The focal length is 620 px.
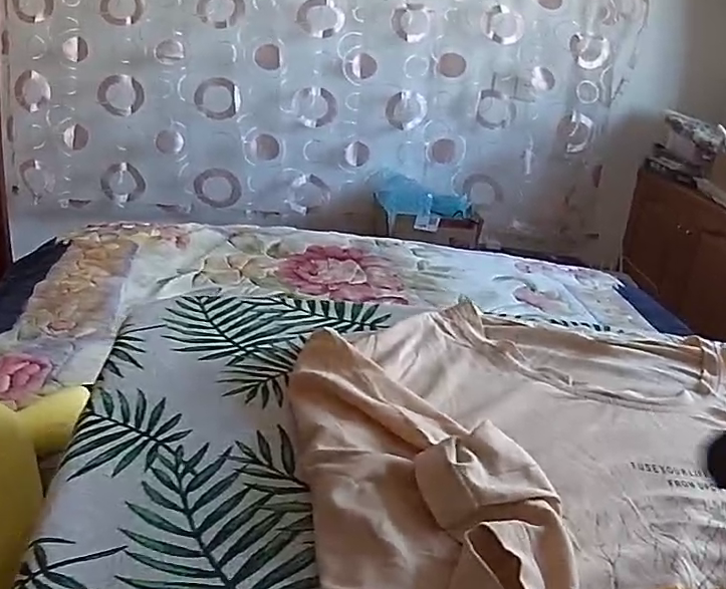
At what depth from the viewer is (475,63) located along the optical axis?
2.021 meters

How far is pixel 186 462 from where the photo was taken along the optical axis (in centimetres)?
27.2

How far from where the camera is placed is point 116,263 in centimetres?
113.5

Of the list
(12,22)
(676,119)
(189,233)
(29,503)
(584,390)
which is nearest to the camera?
(584,390)

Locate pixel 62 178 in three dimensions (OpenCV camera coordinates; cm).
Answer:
(-100.7, -44.8, 195.1)

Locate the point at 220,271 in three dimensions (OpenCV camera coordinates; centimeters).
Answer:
(-27.7, -5.0, 120.5)

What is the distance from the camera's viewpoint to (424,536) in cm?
23.2

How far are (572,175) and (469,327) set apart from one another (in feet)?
6.415

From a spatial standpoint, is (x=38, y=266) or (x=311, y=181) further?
(x=311, y=181)

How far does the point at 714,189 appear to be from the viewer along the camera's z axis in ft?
6.037

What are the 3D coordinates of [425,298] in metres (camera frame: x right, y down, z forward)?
(0.124, 0.006, 1.243)

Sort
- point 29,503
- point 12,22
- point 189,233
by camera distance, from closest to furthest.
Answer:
point 29,503 → point 189,233 → point 12,22

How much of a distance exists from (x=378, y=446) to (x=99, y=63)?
1.965 metres

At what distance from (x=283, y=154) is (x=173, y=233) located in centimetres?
80.8

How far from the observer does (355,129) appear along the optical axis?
6.767 ft

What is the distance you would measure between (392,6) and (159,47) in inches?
29.75

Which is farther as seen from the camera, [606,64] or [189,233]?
[606,64]

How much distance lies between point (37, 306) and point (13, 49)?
137.1 cm

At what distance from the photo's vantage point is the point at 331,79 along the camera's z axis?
1.987 m

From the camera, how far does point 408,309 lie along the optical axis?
464mm

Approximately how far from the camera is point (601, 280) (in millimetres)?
1558

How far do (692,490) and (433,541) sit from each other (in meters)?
0.174

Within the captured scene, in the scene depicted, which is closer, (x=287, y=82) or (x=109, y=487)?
(x=109, y=487)
